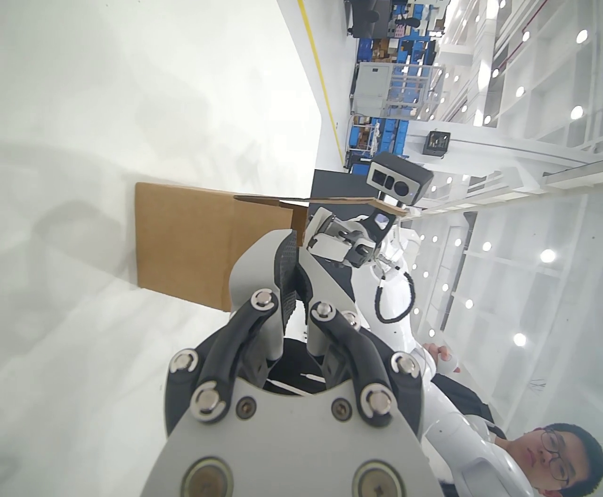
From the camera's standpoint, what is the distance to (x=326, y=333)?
7.9cm

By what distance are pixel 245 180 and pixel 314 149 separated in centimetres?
37.2

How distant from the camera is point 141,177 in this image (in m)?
0.159

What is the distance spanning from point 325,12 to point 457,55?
17.742 ft

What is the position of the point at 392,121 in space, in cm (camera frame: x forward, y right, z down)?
(598.8, 268.0, -354.7)

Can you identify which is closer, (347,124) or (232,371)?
(232,371)

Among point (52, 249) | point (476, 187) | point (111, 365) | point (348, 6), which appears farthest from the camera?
point (476, 187)

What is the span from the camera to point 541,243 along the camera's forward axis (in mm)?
4420

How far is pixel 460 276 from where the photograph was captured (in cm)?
638.9

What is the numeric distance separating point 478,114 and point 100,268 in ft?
26.260

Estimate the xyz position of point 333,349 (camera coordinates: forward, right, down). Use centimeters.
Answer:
(7.9, 1.4, 3.5)

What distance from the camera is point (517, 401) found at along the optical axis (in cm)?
400.7

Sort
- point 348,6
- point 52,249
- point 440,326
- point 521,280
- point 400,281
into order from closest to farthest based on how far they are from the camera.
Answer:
1. point 52,249
2. point 400,281
3. point 348,6
4. point 521,280
5. point 440,326

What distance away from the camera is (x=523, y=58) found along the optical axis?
437.9 centimetres

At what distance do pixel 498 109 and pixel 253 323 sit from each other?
8197 mm

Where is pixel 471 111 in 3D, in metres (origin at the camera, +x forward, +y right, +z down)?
(5.516, 4.625, -3.652)

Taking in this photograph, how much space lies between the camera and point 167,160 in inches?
7.00

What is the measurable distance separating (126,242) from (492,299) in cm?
724.1

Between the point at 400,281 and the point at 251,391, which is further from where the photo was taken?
the point at 400,281

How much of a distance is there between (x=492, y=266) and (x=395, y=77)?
517.6 cm

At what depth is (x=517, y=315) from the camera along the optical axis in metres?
4.539

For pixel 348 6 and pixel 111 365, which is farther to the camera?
pixel 348 6

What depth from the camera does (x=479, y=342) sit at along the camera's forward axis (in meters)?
5.307
